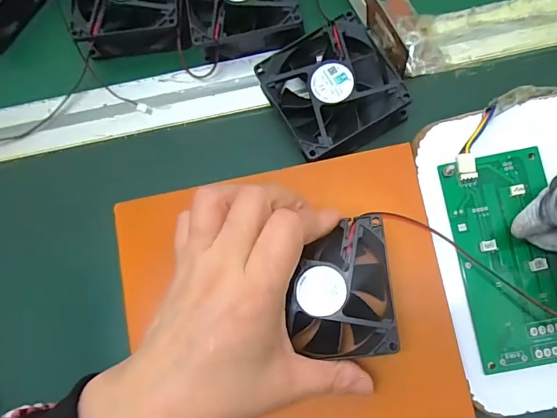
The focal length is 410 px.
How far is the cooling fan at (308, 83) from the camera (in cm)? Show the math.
Edge pixels: (284, 124), (388, 61)
True size ~ 8.4 cm
Size in pixels = sqrt((388 - 284)**2 + (124 - 61)**2) = 122 px
Depth = focal length * true size / size in pixels = 410 * 8.4 / 122 = 28.2 cm
